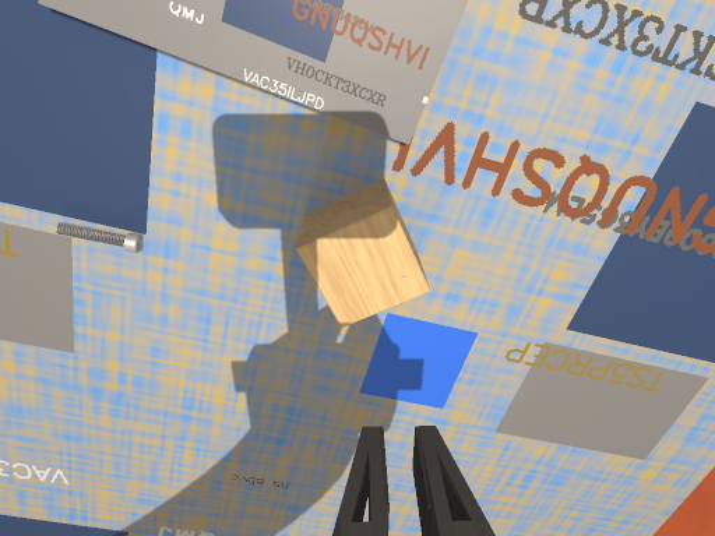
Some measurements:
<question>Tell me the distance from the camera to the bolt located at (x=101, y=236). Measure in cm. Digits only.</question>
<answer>21.6</answer>
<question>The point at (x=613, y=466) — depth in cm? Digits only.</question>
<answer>30.8</answer>
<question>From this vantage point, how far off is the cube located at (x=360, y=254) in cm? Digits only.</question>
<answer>18.3</answer>
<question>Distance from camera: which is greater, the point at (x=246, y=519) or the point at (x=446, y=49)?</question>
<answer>point at (x=246, y=519)</answer>
